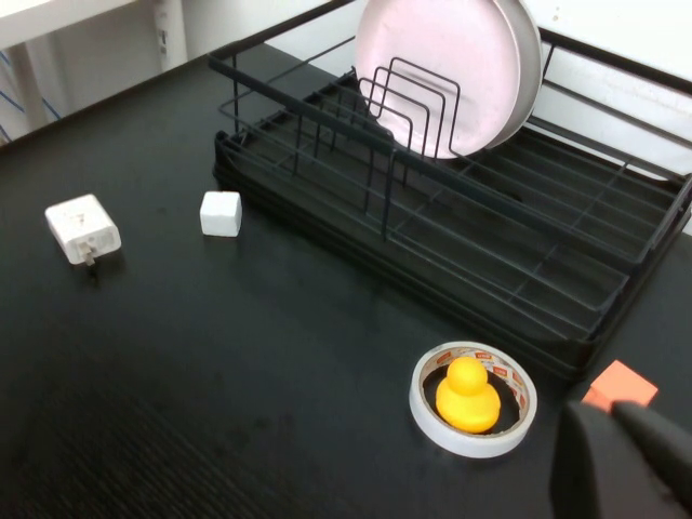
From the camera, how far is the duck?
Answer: 500 mm
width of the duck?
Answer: 47 mm
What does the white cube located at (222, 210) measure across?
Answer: 39 mm
